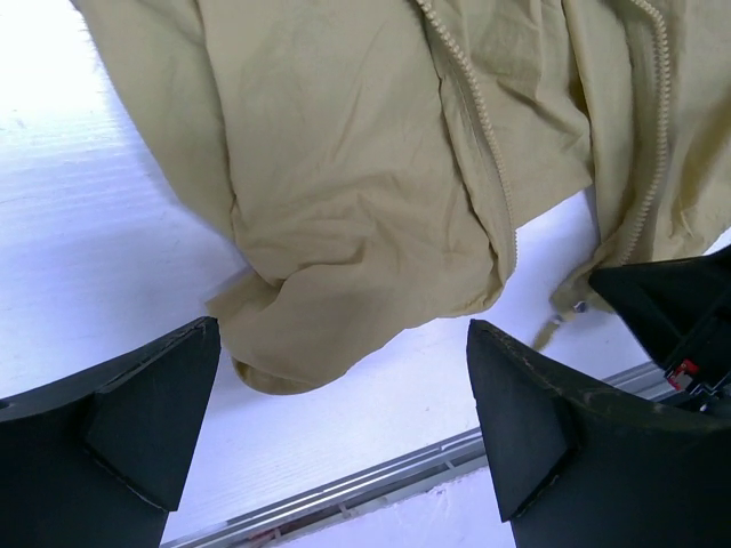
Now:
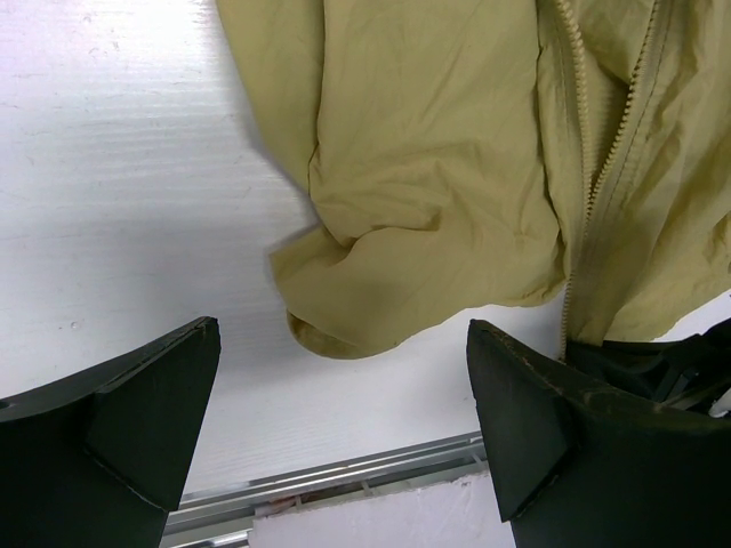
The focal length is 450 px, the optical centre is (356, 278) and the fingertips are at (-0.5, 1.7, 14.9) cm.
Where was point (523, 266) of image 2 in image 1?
[456, 281]
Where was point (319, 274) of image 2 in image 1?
[253, 317]
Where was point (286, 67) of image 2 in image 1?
[189, 128]
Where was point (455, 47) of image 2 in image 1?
[353, 89]
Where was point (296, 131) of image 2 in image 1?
[211, 186]
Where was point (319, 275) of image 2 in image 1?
[253, 318]
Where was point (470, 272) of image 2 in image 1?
[402, 295]
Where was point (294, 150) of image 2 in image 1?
[212, 203]
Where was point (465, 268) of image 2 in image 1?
[397, 292]
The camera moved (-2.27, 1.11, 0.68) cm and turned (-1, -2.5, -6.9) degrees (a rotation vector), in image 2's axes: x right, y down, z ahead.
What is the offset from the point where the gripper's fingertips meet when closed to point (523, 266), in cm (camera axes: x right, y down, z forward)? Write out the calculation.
In image 1: (456, 281)
Lens distortion: small
Corrected for the turn = (456, 281) rotated by (1, 2.5, 6.9) degrees = (476, 286)
Shift in x = 476 − 523 = -47 px
Pixels from centre = 476 − 356 = 120 px
Depth = (focal length × move right − pixels from centre × move ahead) / shift = (450 × (-2.27) − 120 × 0.68) / (-47) = (-1021.5 − 81.6) / (-47) = -1103.1 / (-47) = 23.5 cm
Right of the camera = (x − centre x) × depth / focal length = (523 − 356) × 23.5 / 450 = 8.7 cm
Down from the camera = (y − centre y) × depth / focal length = (266 − 278) × 23.5 / 450 = -0.6 cm
Offset = (right, down, depth) − fingertips = (8.7, -0.6, 23.5) − (-0.5, 1.7, 14.9) = (9.2, -2.3, 8.6) cm
If I closed now, would that point be between the fingertips? no
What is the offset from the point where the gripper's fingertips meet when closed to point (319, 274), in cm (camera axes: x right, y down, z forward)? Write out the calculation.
In image 1: (253, 317)
Lens distortion: small
Corrected for the turn = (253, 317) rotated by (1, 2.5, 6.9) degrees = (270, 297)
Shift in x = 270 − 319 = -49 px
Pixels from centre = 270 − 356 = -86 px
Depth = (focal length × move right − pixels from centre × move ahead) / shift = (450 × (-2.27) − (-86) × 0.68) / (-49) = (-1021.5 − (-58.48)) / (-49) = -963.02 / (-49) = 19.7 cm
Right of the camera = (x − centre x) × depth / focal length = (319 − 356) × 19.7 / 450 = -1.6 cm
Down from the camera = (y − centre y) × depth / focal length = (274 − 278) × 19.7 / 450 = -0.2 cm
Offset = (right, down, depth) − fingertips = (-1.6, -0.2, 19.7) − (-0.5, 1.7, 14.9) = (-1.1, -1.9, 4.8) cm
If I closed now, would that point be between the fingertips? no
